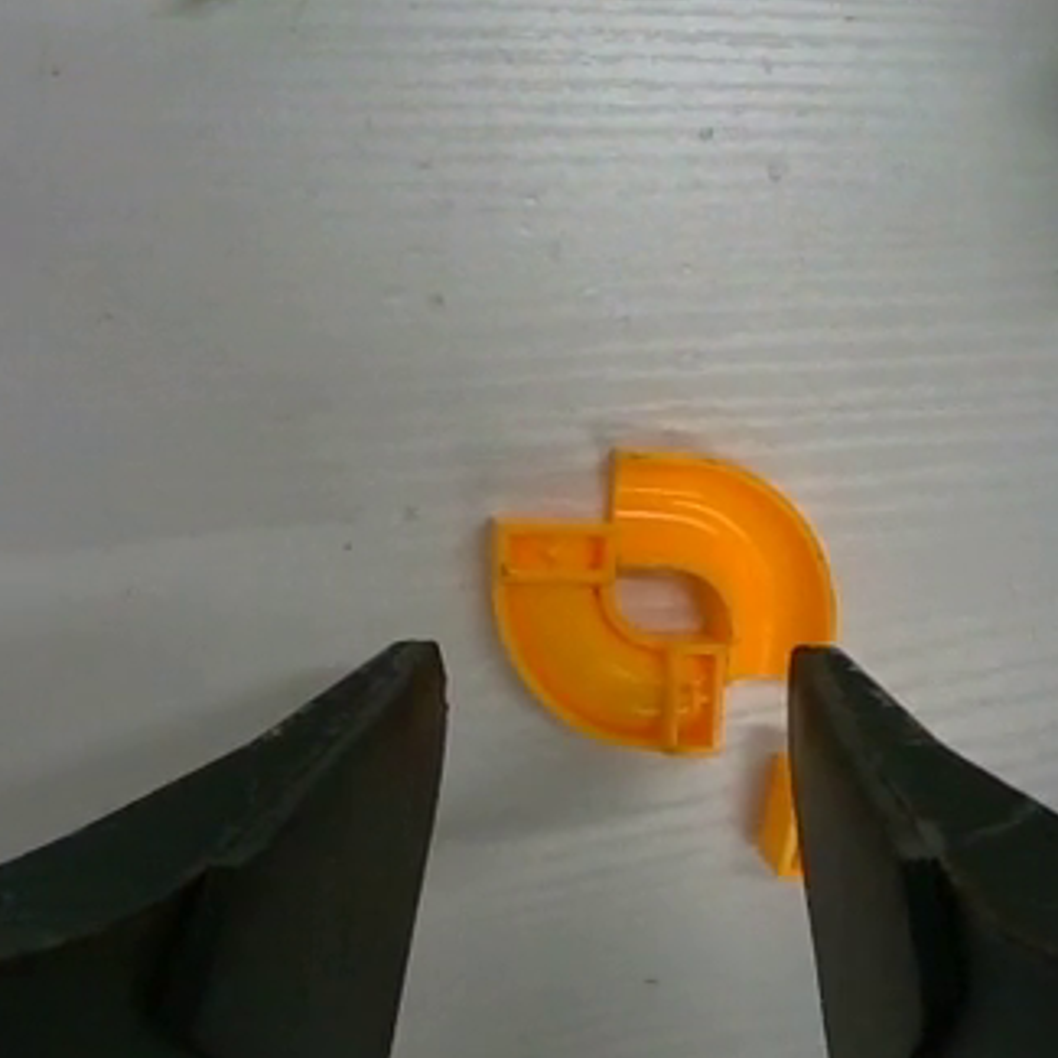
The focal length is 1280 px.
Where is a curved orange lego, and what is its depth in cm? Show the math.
Location: (698, 519)
Opposite edges: (526, 680), (806, 521)
Apparent size = √((806 − 526)² + (680 − 521)²) = 322 px
True size ≈ 4.4 cm
Depth = focal length × true size ÷ apparent size = 1280 × 4.4 ÷ 322 = 17.5 cm
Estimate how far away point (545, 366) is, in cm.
17.3
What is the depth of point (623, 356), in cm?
17.5
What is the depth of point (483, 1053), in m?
0.18
